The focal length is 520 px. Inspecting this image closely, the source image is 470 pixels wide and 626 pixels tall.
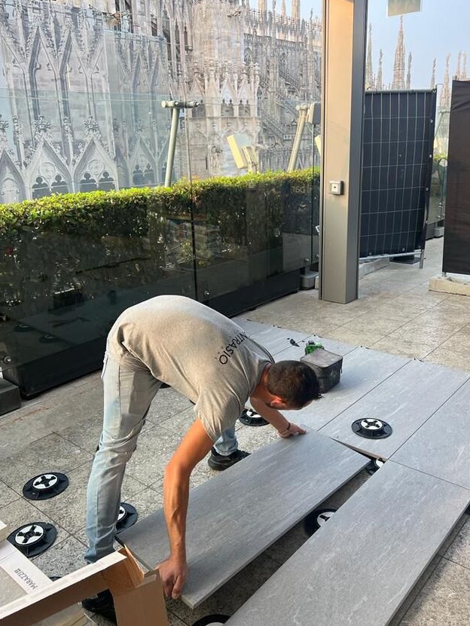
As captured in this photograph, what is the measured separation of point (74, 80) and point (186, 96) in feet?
3.57

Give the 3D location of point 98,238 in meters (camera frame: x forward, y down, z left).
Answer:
(4.18, -0.60, 1.10)

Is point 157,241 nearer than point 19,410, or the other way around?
point 19,410

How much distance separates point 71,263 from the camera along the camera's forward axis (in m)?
4.02

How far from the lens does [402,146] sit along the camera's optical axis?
22.0 ft

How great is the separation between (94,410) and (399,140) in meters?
5.24

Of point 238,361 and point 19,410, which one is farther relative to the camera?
point 19,410

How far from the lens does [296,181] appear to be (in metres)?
5.92

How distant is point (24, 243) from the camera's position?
3714 mm

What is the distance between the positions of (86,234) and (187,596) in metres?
2.88

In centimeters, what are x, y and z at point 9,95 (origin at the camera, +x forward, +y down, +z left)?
(347, -147, 152)

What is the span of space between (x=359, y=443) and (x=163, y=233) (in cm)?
263

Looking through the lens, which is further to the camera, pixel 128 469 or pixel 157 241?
pixel 157 241

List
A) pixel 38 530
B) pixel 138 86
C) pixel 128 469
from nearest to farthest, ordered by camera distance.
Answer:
pixel 38 530
pixel 128 469
pixel 138 86

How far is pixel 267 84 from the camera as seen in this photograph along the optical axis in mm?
5591

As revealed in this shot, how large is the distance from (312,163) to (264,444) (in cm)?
394

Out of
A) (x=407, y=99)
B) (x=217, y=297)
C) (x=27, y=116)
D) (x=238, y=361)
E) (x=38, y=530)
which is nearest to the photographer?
(x=238, y=361)

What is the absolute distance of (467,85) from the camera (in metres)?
5.45

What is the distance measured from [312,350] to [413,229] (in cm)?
402

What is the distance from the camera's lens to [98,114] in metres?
3.99

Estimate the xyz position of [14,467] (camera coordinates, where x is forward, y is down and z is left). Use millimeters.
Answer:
(2995, 876, 1252)

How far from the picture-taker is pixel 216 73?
18.1 feet

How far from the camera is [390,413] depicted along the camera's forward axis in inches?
130
